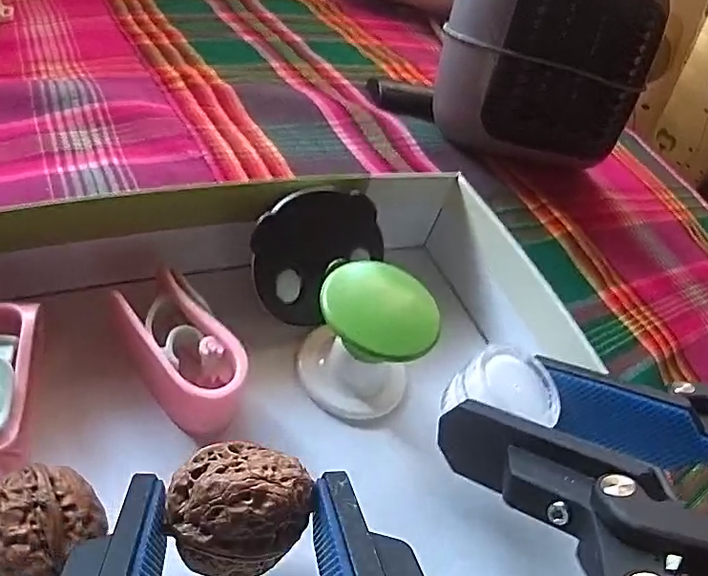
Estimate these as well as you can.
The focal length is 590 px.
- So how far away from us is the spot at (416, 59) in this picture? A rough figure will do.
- 38 cm
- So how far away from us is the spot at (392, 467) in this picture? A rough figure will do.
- 16 cm
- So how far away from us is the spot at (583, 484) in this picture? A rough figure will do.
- 11 cm
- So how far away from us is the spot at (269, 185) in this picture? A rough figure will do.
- 17 cm
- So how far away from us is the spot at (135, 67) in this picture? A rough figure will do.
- 27 cm
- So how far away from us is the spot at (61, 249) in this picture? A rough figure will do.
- 15 cm
